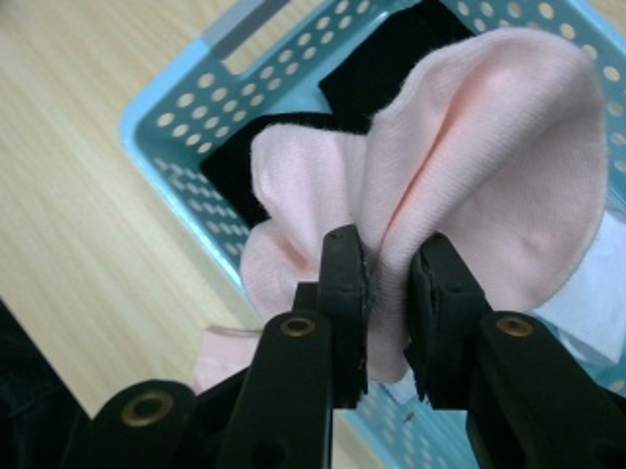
Is the pink sock at (480,167) or pixel (542,366) the nearer one? pixel (542,366)
What distance separates pixel (169,348) from the camera? Say it as you would aloud. two hundred ninety-five millimetres
please estimate depth for pixel (61,172)
Say it as you would aloud. three hundred eighteen millimetres
Does pixel (192,24) lie farther from the camera than pixel (378,219)? yep
What is the distance between the camera and pixel (358,61)? Say it as you would aloud. two hundred seventy-two millimetres
Find the real distance, not the image one, between the pink sock at (480,167) and pixel (192,24). Say it as you would aloud. two hundred ninety-one millimetres
Measure how far pixel (542,366) and pixel (169,348) are from each other. Say it as you would aloud. two hundred seventy-five millimetres
